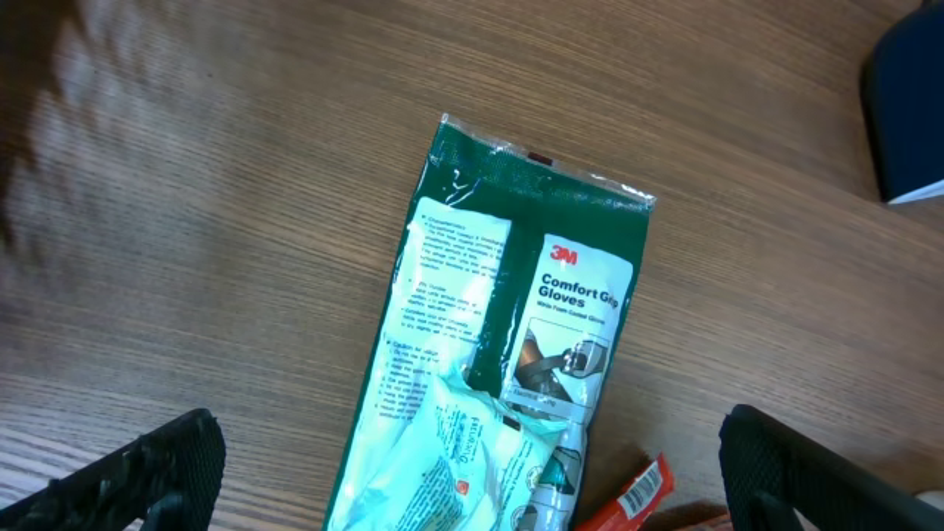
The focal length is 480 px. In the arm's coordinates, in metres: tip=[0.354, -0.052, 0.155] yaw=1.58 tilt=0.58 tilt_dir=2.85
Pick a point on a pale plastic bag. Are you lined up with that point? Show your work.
Pale plastic bag: at (444, 457)
Spot straight below the gripper: (414, 361)
Gap right in the picture ≈ 0.014 m
Gap up in the picture ≈ -0.042 m
Picture right, in the arm's axes = (cos(yaw), sin(yaw)) = (cos(1.58), sin(1.58)) = (-0.009, 1.000)
Picture up, in the arm's axes = (-sin(yaw), cos(yaw)) = (-1.000, -0.009)
Move = gap right × picture right + gap up × picture up = 0.014 × (-0.009, 1.000) + (-0.042) × (-1.000, -0.009) = (0.042, 0.014) m
New position = tip + move = (0.354, -0.052) + (0.042, 0.014) = (0.396, -0.038) m
Distance to move = √(0.042² + 0.014²) = 0.044 m
Lined up (within 0.02 m)? 0.044 ≥ 0.02, so no
